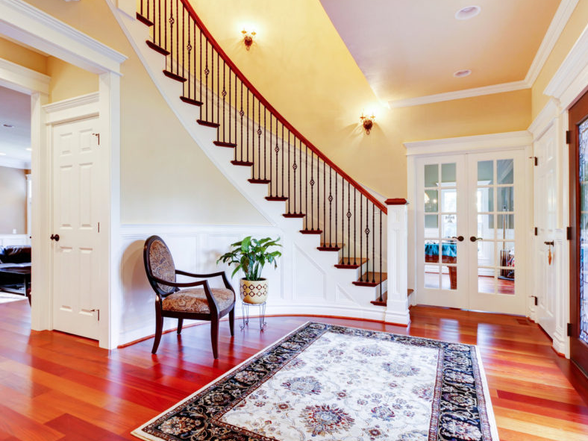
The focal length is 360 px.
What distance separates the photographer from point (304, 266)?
4482 millimetres

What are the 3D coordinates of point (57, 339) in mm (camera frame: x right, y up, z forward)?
(-2261, -1133, 3322)

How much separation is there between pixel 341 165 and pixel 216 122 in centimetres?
190

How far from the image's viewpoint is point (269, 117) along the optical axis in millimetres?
5612

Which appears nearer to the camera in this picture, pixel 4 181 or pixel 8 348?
pixel 8 348

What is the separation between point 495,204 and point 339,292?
7.41 ft

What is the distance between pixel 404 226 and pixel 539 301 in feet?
5.65

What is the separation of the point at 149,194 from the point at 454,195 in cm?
375

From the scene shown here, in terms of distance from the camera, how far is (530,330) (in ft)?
13.0

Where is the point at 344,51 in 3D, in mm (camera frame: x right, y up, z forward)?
(715, 2461, 5341)

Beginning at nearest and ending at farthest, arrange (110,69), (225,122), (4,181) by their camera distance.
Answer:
(110,69)
(225,122)
(4,181)

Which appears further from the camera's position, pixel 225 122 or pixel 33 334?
pixel 225 122

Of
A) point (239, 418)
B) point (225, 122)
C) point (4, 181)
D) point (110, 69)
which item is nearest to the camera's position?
point (239, 418)

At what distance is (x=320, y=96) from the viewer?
5534 millimetres

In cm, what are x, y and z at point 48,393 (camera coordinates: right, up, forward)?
(-160, -112, 225)

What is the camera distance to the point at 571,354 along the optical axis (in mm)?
3132

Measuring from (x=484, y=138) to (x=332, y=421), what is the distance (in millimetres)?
3953

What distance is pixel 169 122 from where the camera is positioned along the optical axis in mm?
3641

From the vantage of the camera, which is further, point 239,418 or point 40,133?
point 40,133

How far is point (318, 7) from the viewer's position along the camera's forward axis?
5467mm

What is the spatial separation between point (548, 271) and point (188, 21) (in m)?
5.03

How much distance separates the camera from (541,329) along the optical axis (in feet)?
13.2

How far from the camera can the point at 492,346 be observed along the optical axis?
11.2 feet
